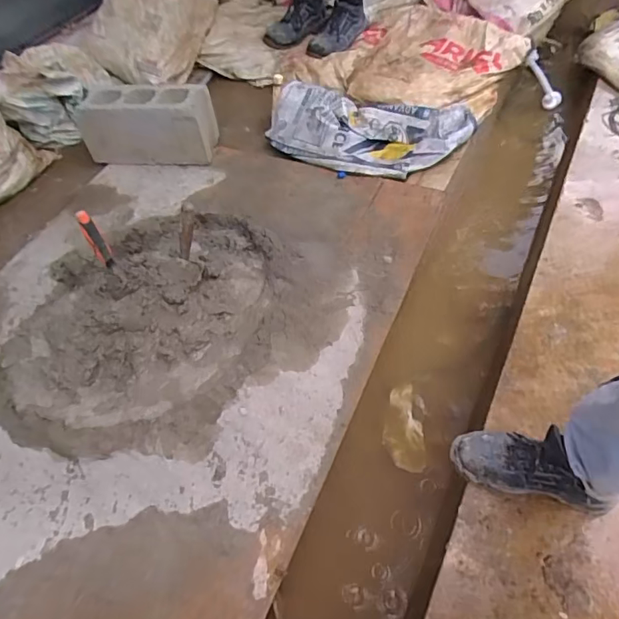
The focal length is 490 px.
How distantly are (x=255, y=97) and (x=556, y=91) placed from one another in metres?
1.13

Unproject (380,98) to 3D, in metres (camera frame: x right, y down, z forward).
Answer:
(0.219, -0.649, 1.513)

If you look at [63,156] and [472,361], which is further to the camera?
[63,156]

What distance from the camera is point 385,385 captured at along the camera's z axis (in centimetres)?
133.0

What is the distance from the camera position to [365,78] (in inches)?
61.62

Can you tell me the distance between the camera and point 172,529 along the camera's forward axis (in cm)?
87.5

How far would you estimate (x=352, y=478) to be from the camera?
111.4 centimetres

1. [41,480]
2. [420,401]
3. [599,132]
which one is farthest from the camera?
[599,132]

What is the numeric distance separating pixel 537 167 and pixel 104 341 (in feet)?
4.89

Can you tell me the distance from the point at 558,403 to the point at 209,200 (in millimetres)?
1005

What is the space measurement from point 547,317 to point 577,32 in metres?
1.56

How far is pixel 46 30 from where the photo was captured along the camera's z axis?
1.75 metres

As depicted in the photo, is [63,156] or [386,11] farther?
[386,11]

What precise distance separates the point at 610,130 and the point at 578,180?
287 mm

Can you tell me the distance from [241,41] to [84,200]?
0.86 m

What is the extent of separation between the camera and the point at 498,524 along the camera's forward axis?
89.3 cm

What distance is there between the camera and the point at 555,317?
1.16 metres

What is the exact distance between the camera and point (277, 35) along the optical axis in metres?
1.77

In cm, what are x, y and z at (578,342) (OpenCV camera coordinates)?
(60.9, 7.5, 111.6)

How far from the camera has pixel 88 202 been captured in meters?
1.40

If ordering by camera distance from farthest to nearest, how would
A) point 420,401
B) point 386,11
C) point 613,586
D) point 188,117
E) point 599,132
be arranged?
point 386,11, point 599,132, point 188,117, point 420,401, point 613,586

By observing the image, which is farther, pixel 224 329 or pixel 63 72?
pixel 63 72

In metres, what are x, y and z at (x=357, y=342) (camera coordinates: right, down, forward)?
(0.105, 0.072, 1.076)
